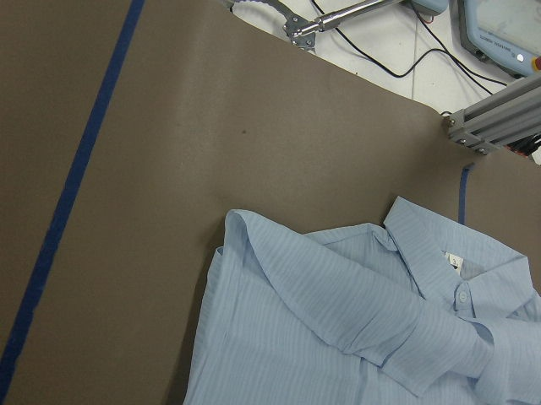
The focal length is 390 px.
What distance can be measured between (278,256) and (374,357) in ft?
0.431

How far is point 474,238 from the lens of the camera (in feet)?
1.490

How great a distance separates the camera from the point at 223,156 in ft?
1.140

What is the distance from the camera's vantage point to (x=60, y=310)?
26.8 cm

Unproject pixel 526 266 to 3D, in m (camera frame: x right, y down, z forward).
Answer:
(0.306, 0.074, 0.469)

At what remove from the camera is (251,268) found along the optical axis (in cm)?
33.3

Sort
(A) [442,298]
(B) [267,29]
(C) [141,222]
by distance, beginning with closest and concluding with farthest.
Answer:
(C) [141,222]
(A) [442,298]
(B) [267,29]

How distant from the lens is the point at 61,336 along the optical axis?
0.265m

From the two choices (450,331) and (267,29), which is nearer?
(450,331)

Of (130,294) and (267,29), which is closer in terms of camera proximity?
(130,294)

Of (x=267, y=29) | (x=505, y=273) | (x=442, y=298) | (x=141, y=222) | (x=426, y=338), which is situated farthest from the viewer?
(x=267, y=29)

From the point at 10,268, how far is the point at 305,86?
0.302 meters

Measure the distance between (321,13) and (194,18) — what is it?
0.285m

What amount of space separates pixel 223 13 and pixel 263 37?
0.146 ft

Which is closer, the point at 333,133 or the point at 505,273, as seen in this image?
the point at 333,133

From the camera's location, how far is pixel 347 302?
0.362 m

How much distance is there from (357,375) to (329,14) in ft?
1.561

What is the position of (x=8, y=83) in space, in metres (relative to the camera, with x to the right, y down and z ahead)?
(-0.193, -0.090, 0.287)

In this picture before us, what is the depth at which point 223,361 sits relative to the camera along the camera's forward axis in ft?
1.002

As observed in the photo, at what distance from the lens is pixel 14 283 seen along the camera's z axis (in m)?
0.261

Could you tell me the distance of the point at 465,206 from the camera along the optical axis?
464 millimetres

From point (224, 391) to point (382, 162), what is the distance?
274mm

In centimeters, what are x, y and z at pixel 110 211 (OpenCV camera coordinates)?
(-12.1, 0.5, 29.7)
